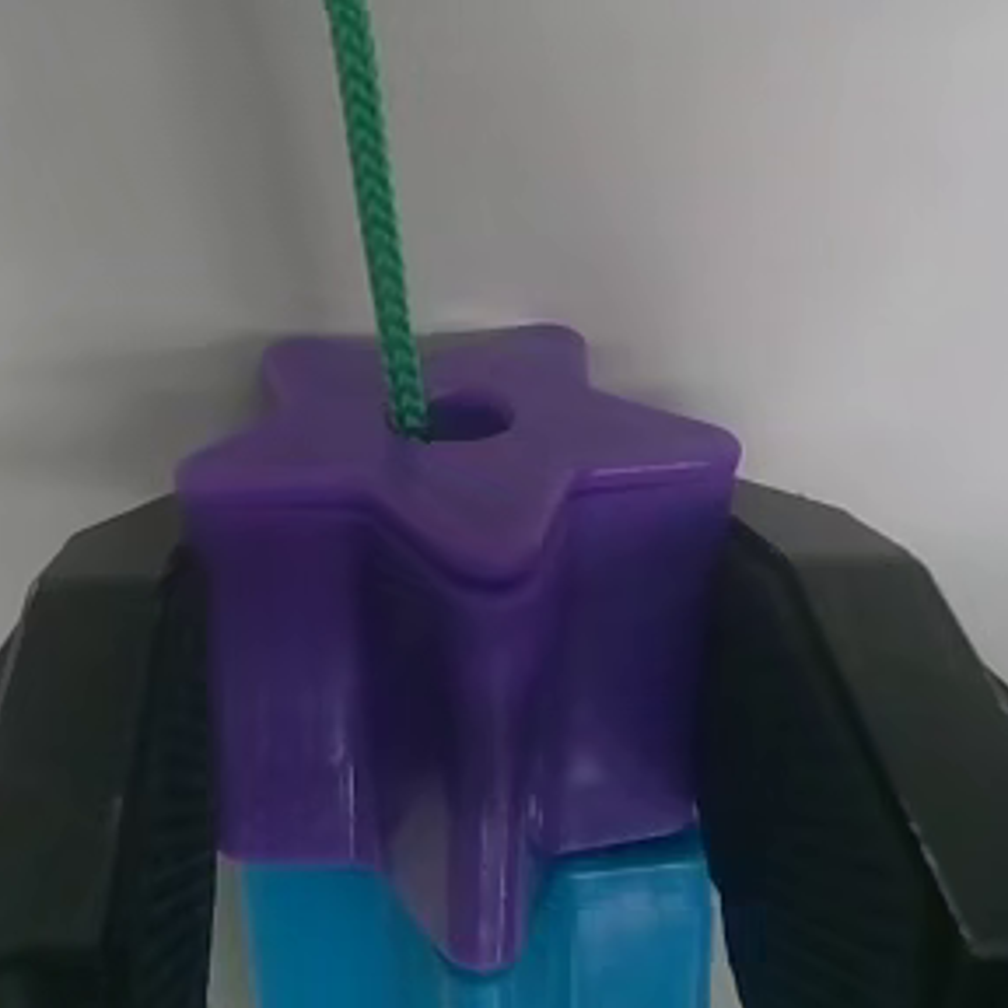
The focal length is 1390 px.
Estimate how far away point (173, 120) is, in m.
0.09
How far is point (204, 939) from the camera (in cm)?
8.4
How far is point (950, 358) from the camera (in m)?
0.10
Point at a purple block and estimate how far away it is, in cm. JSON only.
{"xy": [453, 621], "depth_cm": 7.5}
